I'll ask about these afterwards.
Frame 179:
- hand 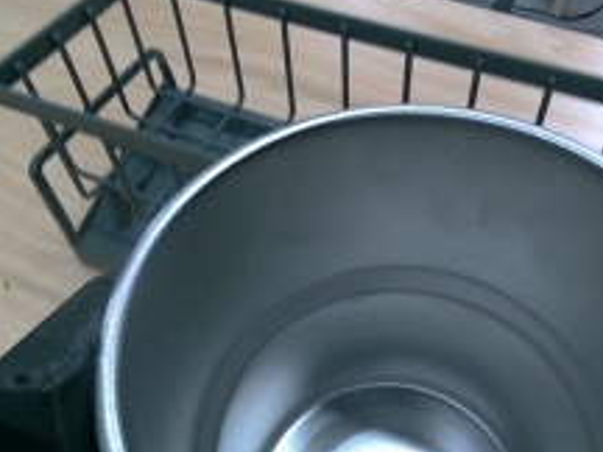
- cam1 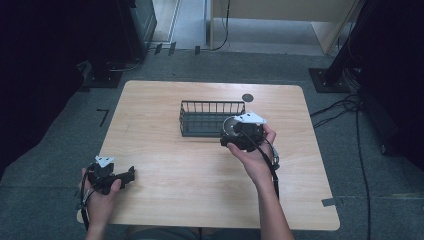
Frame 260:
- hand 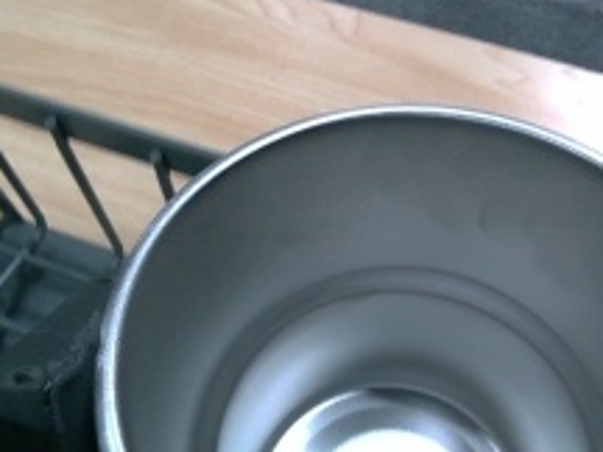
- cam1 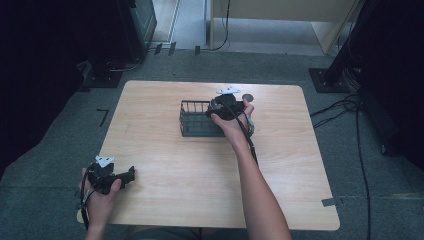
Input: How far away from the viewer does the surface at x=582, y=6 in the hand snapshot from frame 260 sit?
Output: 55.2 in
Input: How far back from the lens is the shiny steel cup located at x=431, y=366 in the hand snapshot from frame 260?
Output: 4.4 in
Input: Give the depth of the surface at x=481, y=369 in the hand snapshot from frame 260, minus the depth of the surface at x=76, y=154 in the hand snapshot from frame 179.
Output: -9.6 in
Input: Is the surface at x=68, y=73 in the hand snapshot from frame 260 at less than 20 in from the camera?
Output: Yes
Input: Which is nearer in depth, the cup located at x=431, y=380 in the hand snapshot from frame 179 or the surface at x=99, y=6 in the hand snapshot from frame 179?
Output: The cup located at x=431, y=380 in the hand snapshot from frame 179
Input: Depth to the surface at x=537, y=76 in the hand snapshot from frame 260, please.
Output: 11.5 in
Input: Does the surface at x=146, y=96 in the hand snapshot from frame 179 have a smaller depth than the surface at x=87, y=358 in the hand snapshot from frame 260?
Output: No
